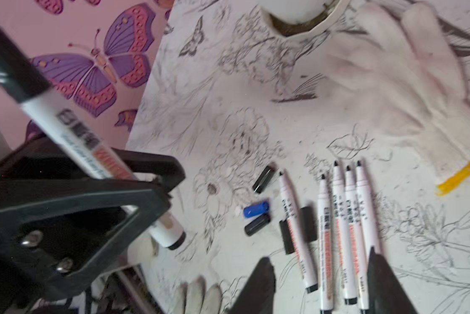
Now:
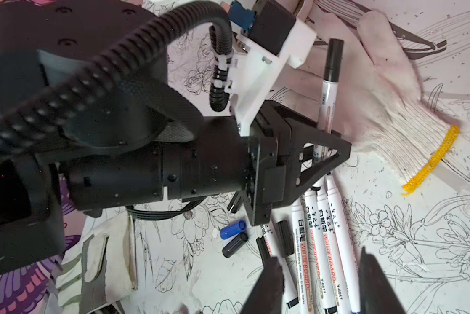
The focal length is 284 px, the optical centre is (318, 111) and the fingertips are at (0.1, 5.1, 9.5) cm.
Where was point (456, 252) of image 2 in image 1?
out of view
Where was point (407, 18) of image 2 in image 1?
[457, 13]
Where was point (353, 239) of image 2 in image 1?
[379, 233]
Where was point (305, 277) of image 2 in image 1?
[327, 265]
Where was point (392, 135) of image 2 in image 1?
[430, 133]
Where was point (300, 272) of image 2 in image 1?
[322, 259]
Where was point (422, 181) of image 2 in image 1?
[459, 183]
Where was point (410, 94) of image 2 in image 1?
[454, 92]
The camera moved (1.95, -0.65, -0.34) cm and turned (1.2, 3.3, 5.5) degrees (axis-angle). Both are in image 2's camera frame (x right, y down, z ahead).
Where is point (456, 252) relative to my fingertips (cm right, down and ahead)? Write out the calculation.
In image 1: out of view, so can't triangulate
Depth ≈ 23.2 cm
Right of the camera ≈ 11.3 cm
Down from the camera ≈ 10.7 cm
Offset = (right, down, depth) − fingertips = (11.3, 10.7, 23.2) − (0.1, 5.1, 9.5) = (11.2, 5.6, 13.7) cm
If I closed now, would that point be between the fingertips? no
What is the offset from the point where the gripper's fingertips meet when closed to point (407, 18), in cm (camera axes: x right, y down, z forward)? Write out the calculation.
In image 1: (457, 13)
Lens distortion: small
Without the rotation = (457, 13) rotated by (-1.2, -3.3, -5.5) degrees = (427, 10)
Disparity in x = 427 − 407 = 20 px
Pixels from centre = 427 − 318 = 109 px
Depth = (focal length × move right − pixels from centre × move ahead) ÷ disparity = (284 × 1.95 − 109 × (-0.34)) ÷ 20 = (553.8 − (-37.06)) ÷ 20 = 590.86 ÷ 20 = 29.5 cm
Right of the camera ≈ 9.2 cm
Down from the camera ≈ -9.1 cm
Offset = (right, down, depth) − fingertips = (9.2, -9.1, 29.5) − (0.1, 5.1, 9.5) = (9.1, -14.2, 20.0) cm
If I closed now, would that point be between the fingertips? no
